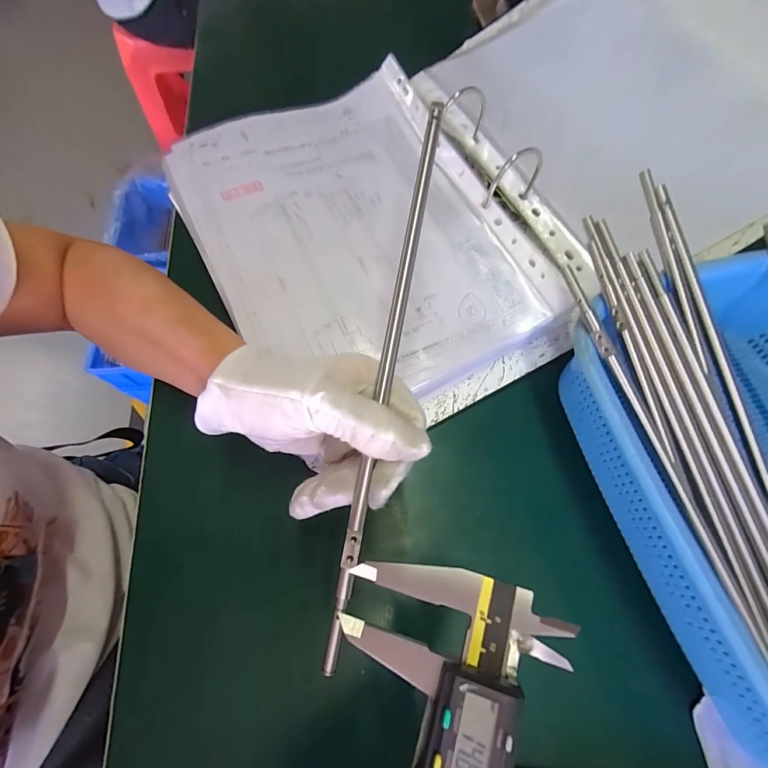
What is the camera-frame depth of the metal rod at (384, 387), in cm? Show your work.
Opposite edges: (437, 102), (328, 676)
True span across the view ≈ 29.0 cm
Span in the image = √((437 − 328)² + (676 − 102)²) = 584 px
Focal length ≈ 360 px
Distance = focal length × true span / span in the image = 360 × 29.0 / 584 = 17.9 cm
